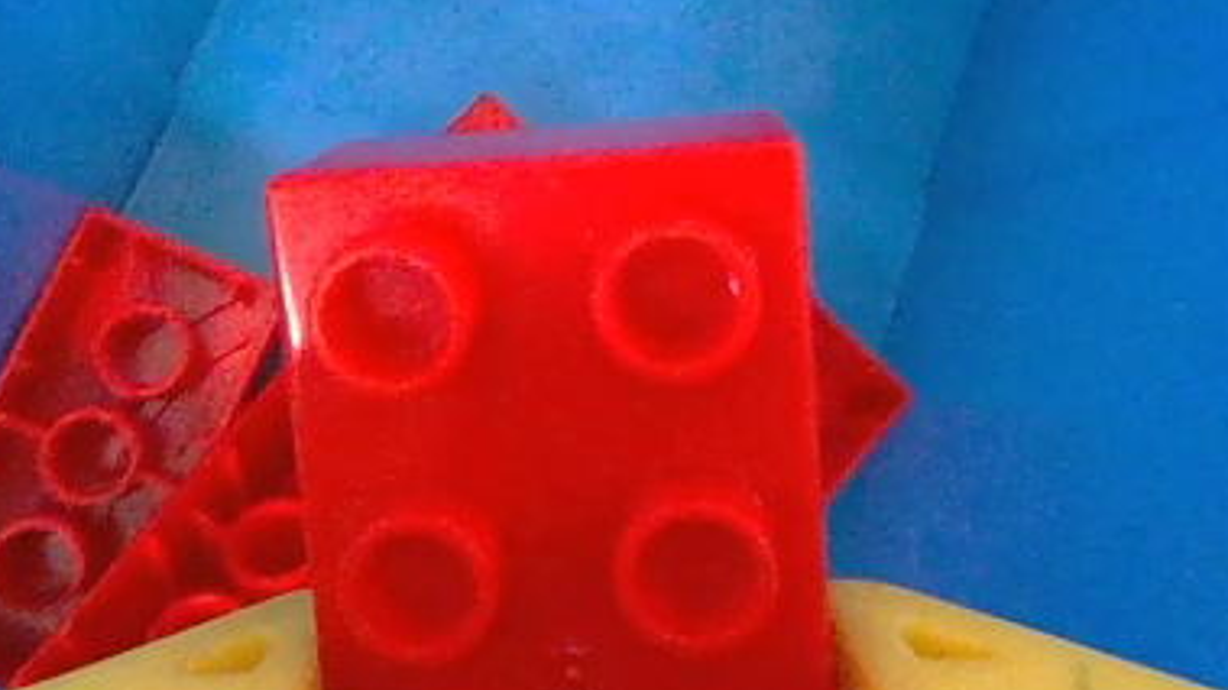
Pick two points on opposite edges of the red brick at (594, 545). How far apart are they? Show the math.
Actual size ≈ 3.1 cm
Edge pixels: (310, 568), (823, 528)
Apparent size = √((823 − 310)² + (568 − 528)²) = 515 px
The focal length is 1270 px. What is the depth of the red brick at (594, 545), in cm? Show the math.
Depth = focal length × actual size / apparent size = 1270 × 3.1 / 515 = 7.6 cm
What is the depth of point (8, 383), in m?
0.175
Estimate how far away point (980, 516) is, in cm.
16.6
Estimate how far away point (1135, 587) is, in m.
0.131
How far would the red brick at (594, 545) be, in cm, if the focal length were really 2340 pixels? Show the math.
Depth = focal length × actual size / apparent size = 2340 × 3.1 / 515 = 14.1 cm
